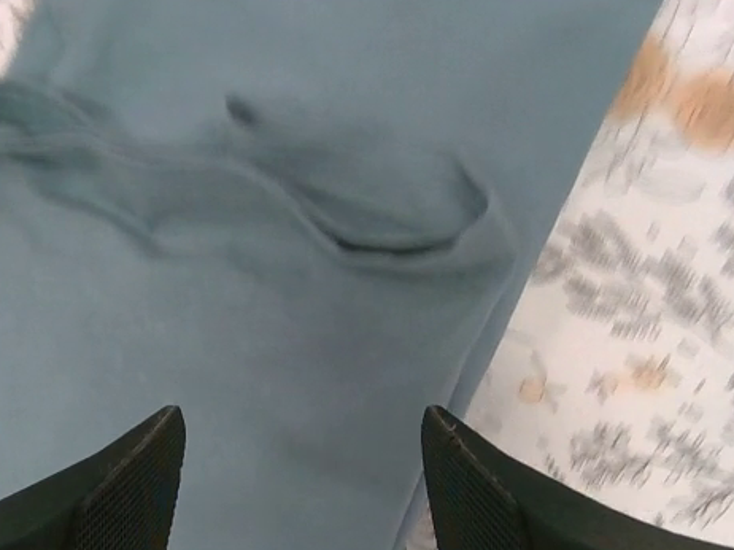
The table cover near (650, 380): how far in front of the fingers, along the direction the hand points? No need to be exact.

55 mm.

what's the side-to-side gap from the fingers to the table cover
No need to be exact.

Right: 128 mm.

